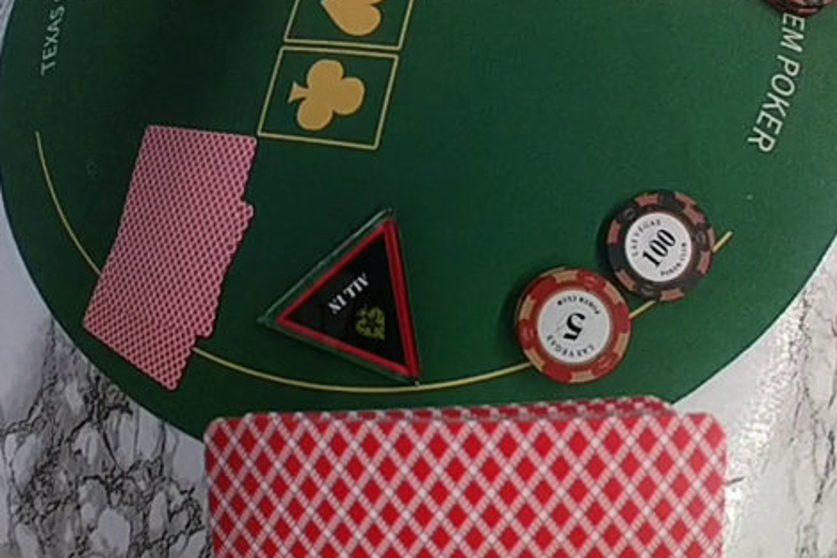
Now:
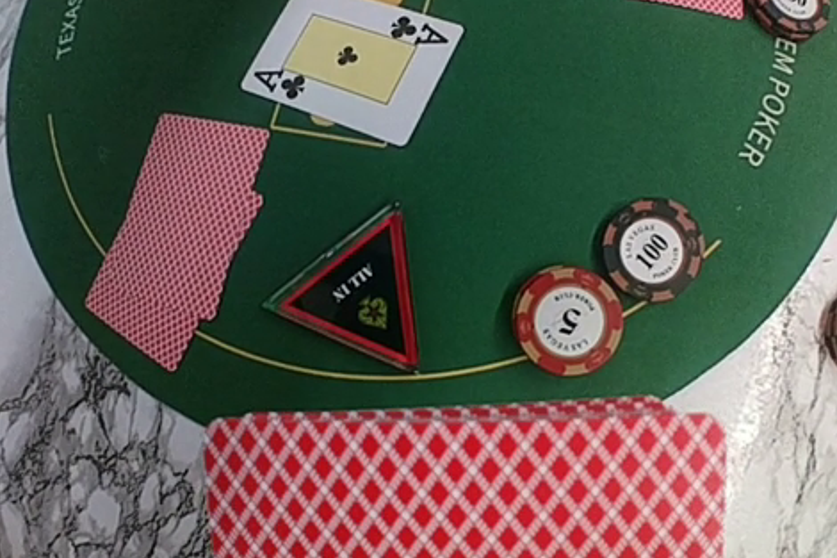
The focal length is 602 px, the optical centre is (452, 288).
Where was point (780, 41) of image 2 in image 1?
[788, 17]
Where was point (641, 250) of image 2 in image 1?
[648, 247]
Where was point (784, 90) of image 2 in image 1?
[793, 68]
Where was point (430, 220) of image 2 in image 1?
[425, 224]
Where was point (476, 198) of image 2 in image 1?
[472, 199]
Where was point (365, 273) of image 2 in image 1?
[361, 283]
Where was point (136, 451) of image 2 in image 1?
[142, 471]
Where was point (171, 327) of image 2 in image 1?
[169, 344]
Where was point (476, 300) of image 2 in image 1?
[476, 306]
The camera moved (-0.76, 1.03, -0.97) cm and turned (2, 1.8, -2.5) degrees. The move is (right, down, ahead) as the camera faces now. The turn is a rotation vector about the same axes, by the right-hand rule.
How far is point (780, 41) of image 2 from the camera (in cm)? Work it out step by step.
Match in image 1: (788, 17)
Lens distortion: too large to triangulate
Depth ≈ 23.7 cm
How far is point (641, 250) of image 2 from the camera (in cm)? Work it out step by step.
Match in image 1: (648, 247)
Lens distortion: small
With the camera's turn undone = (648, 247) rotated by (-2, -1.8, 2.5) degrees = (628, 276)
Shift in y = 276 - 250 = 26 px
Pixels from centre = 276 - 288 = -12 px
Depth = (focal length × move down - pixels from centre × move ahead) / shift = (602 × 1.03 - (-12) × (-0.97)) / 26 = (620.06 - 11.64) / 26 = 608.42 / 26 = 23.4 cm
